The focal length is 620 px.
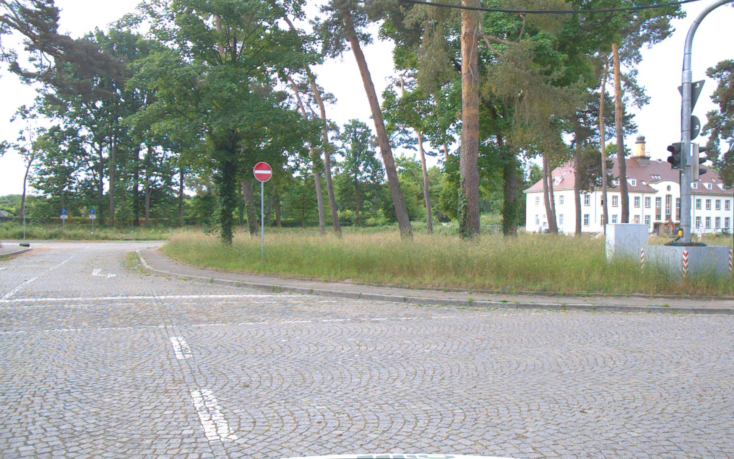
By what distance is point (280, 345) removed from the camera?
26.2ft

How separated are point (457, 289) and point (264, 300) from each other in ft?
15.4

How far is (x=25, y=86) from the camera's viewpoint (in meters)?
36.2

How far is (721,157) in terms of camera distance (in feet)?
237

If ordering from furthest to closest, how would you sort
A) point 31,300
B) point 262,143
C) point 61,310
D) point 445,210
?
1. point 445,210
2. point 262,143
3. point 31,300
4. point 61,310

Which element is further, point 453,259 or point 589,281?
point 453,259

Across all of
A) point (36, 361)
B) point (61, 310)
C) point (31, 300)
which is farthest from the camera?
point (31, 300)

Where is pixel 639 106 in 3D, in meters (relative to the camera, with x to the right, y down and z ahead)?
(22.17, -9.44, 51.33)

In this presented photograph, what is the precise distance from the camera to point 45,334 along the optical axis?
8658 millimetres

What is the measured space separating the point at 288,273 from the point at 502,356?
36.1ft

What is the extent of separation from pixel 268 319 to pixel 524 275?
7.14 metres

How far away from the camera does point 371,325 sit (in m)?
9.89

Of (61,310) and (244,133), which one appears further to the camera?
(244,133)

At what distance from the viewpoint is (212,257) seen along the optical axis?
21990mm

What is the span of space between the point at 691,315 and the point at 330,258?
9307mm

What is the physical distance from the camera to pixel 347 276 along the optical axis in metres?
16.5

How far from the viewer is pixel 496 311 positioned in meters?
12.2

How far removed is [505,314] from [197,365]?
646 centimetres

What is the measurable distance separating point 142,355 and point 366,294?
761 cm

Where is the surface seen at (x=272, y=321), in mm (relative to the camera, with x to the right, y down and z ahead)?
(-1652, 1496, 10177)

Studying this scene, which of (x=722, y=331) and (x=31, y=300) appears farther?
(x=31, y=300)

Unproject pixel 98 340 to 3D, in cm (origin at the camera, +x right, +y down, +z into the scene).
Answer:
(-363, 145, 815)

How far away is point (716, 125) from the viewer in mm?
71565
